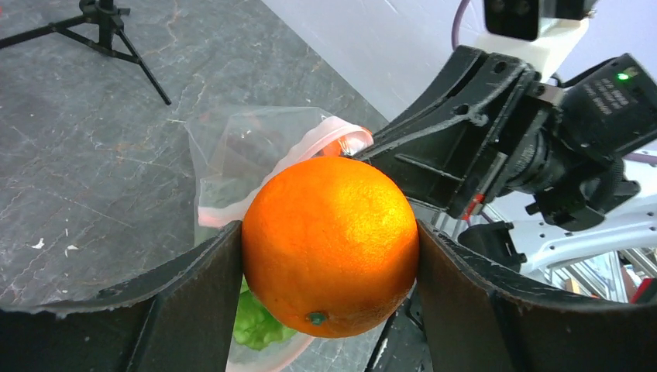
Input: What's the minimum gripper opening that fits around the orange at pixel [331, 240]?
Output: roughly 6.6 centimeters
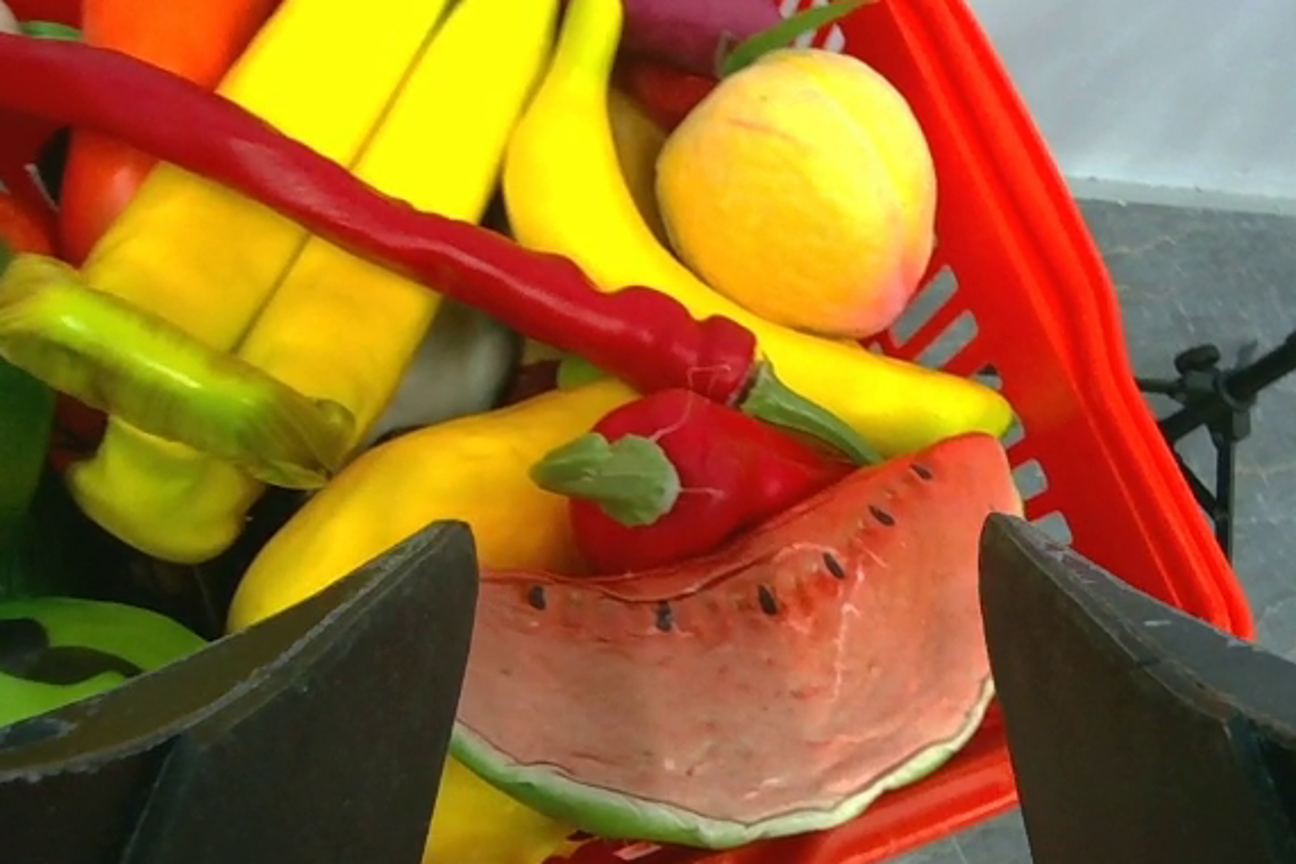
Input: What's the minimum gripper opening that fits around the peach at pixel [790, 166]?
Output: roughly 7.7 centimeters
